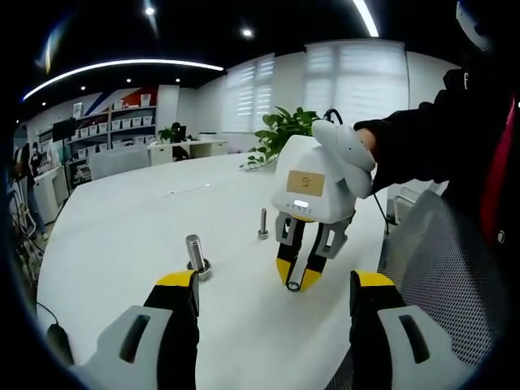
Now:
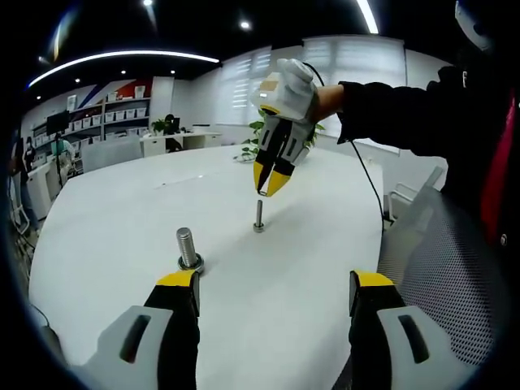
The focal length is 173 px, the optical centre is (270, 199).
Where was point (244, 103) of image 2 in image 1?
[250, 111]
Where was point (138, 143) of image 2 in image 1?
[145, 151]
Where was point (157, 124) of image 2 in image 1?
[163, 132]
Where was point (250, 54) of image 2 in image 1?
[254, 62]
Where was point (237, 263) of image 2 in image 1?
[243, 268]
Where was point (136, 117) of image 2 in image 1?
[142, 125]
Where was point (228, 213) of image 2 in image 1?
[235, 220]
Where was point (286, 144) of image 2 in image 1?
moved
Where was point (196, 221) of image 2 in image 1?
[203, 228]
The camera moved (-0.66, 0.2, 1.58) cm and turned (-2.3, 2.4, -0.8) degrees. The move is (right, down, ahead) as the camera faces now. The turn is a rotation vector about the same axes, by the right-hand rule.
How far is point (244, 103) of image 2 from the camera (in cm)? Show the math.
In image 1: (250, 111)
Lens distortion: too large to triangulate
Depth ≈ 316.8 cm
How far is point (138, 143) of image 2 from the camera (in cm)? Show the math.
In image 1: (145, 151)
Lens distortion: too large to triangulate
Depth ≈ 78.8 cm
